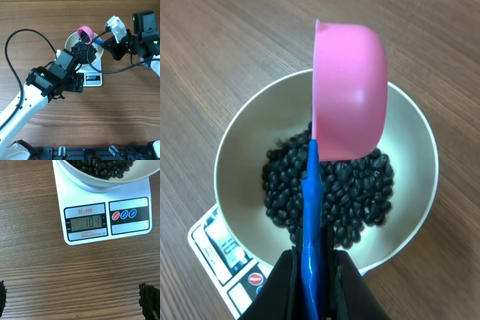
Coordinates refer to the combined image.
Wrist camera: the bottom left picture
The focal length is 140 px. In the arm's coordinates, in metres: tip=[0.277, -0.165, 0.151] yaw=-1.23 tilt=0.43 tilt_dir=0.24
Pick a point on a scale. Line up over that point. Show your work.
Scale: at (106, 217)
Going straight down, the gripper lands at: (71, 256)
Error right in the picture ≈ 0.057 m
Error up in the picture ≈ 0.067 m
Picture right, in the arm's axes = (cos(yaw), sin(yaw)) = (cos(-1.23), sin(-1.23)) = (0.334, -0.942)
Picture up, in the arm's axes = (-sin(yaw), cos(yaw)) = (0.942, 0.334)
Move = error right × picture right + error up × picture up = 0.057 × (0.334, -0.942) + 0.067 × (0.942, 0.334) = (0.082, -0.031) m
New position = tip + move = (0.277, -0.165) + (0.082, -0.031) = (0.359, -0.196) m
Length of the move = √(0.082² + (-0.031)²) = 0.088 m
Lined up to begin with (within 0.02 m)? 0.088 ≥ 0.02, so no
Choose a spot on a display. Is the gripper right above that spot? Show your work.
Display: at (86, 224)
Going straight down, the gripper lands at: (71, 256)
Error right in the picture ≈ 0.024 m
Error up in the picture ≈ 0.055 m
Picture right, in the arm's axes = (cos(yaw), sin(yaw)) = (cos(-1.23), sin(-1.23)) = (0.334, -0.942)
Picture up, in the arm's axes = (-sin(yaw), cos(yaw)) = (0.942, 0.334)
Move = error right × picture right + error up × picture up = 0.024 × (0.334, -0.942) + 0.055 × (0.942, 0.334) = (0.060, -0.004) m
New position = tip + move = (0.277, -0.165) + (0.060, -0.004) = (0.337, -0.169) m
Length of the move = √(0.060² + (-0.004)²) = 0.060 m
Lined up (within 0.02 m)? 0.060 ≥ 0.02, so no
